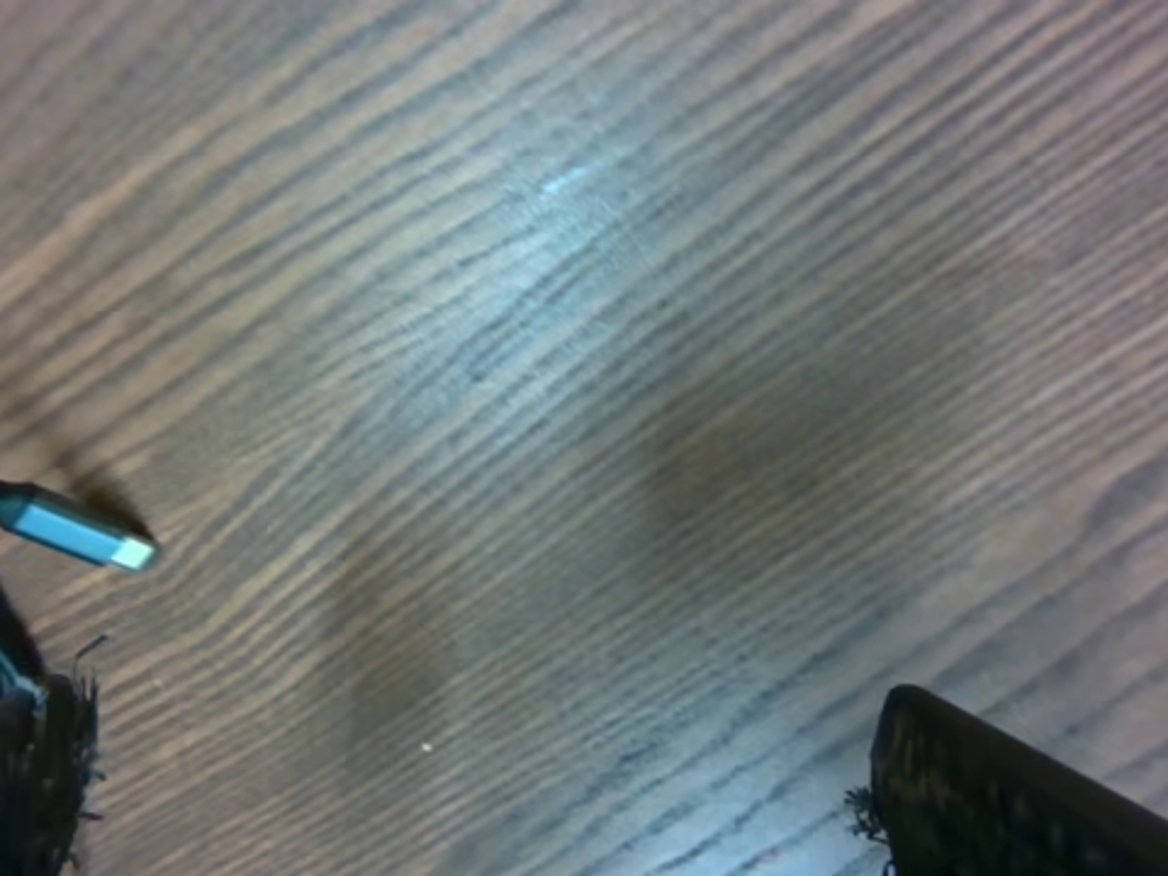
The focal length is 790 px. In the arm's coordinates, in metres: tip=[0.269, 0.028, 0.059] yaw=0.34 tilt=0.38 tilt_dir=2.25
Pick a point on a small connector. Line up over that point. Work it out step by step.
Small connector: pixel (32, 512)
Where the gripper would land: (541, 577)
Error right in the picture ≈ -0.103 m
Error up in the picture ≈ 0.014 m
Picture right, in the arm's axes = (cos(yaw), sin(yaw)) = (cos(0.34), sin(0.34)) = (0.943, 0.333)
Picture up, in the arm's axes = (-sin(yaw), cos(yaw)) = (-0.333, 0.943)
Move = error right * picture right + error up * picture up = -0.103 * (0.943, 0.333) + 0.014 * (-0.333, 0.943) = (-0.102, -0.021) m
Target = tip + move = (0.269, 0.028) + (-0.102, -0.021) = (0.167, 0.007) m
Length of the move = sqrt((-0.102)^2 + (-0.021)^2) = 0.104 m
Lined up to begin with (within 0.02 m)? 0.104 >= 0.02, so no
